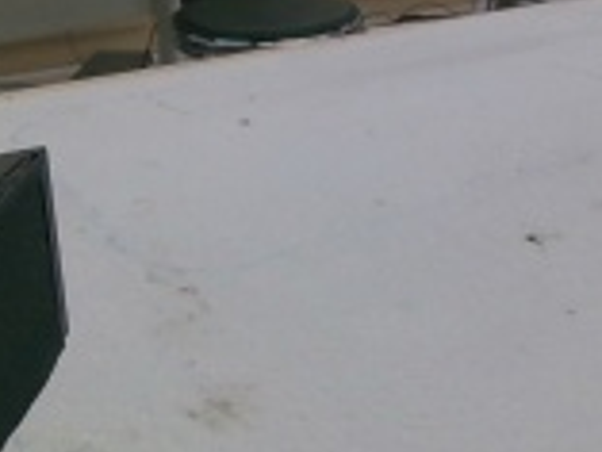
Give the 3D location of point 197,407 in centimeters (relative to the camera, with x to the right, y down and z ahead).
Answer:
(-2.5, 4.4, 20.9)

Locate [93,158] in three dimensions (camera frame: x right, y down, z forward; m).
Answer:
(-0.084, -0.028, 0.348)

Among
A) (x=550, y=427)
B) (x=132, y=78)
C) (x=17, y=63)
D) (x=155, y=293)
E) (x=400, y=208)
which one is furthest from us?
(x=17, y=63)

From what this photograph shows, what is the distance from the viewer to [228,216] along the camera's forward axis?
0.30 m

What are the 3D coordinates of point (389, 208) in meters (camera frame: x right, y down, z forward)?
(0.033, -0.007, 0.303)

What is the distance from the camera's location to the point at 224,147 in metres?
0.36

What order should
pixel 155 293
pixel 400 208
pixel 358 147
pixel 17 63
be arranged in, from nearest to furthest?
pixel 155 293
pixel 400 208
pixel 358 147
pixel 17 63

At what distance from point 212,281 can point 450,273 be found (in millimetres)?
74

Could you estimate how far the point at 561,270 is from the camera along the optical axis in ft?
0.86

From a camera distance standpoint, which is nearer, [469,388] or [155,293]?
[469,388]

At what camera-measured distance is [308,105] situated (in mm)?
401

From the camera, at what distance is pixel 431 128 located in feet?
1.23

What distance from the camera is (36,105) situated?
1.326 feet

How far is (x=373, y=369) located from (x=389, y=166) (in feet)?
0.43

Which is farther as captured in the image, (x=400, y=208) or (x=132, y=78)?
(x=132, y=78)

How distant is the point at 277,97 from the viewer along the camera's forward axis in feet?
1.35

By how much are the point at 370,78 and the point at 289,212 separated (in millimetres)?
163

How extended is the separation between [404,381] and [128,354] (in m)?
0.07

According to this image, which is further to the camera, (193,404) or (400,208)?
(400,208)

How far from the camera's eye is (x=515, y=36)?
51.4cm

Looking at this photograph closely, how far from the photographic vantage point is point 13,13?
1836mm

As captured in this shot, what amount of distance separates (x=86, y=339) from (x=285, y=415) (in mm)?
64

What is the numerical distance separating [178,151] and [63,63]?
178.8cm
